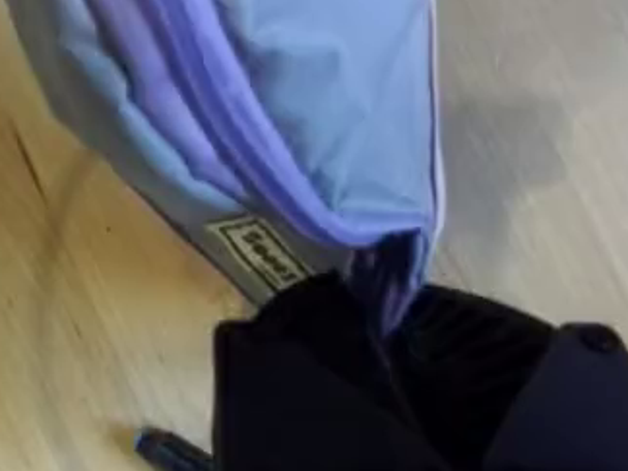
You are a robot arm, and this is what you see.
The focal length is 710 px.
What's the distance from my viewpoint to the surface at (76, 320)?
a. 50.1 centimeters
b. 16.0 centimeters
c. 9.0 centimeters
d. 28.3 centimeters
d
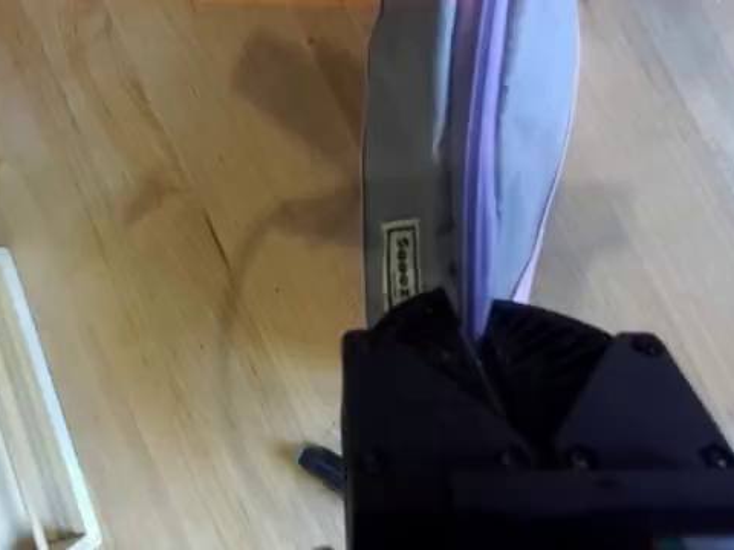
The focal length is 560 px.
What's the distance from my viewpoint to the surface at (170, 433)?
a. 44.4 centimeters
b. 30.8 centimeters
b
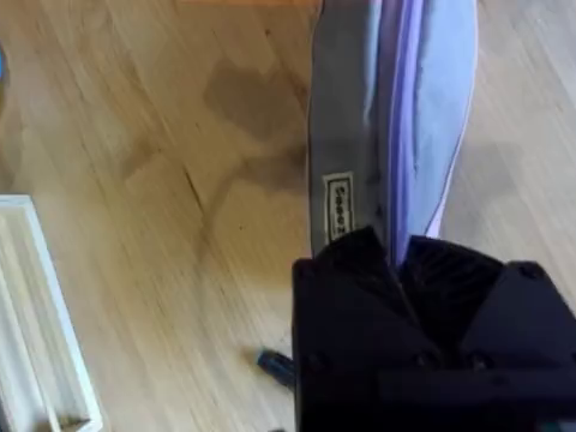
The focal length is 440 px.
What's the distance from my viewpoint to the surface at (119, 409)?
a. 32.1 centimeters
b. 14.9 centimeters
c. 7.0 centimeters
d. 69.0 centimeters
a
